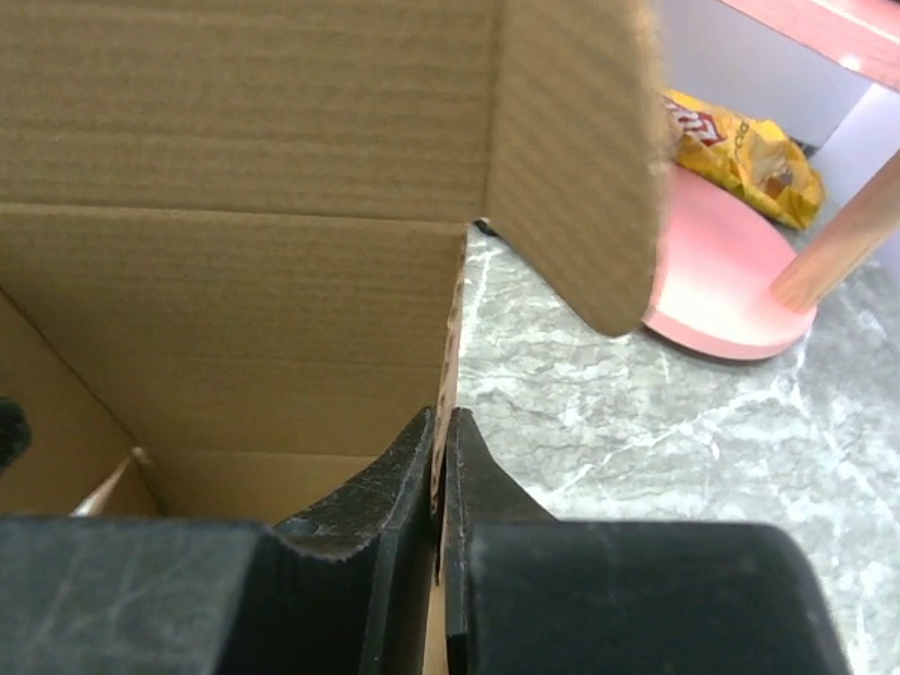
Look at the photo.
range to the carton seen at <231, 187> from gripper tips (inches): 2.9
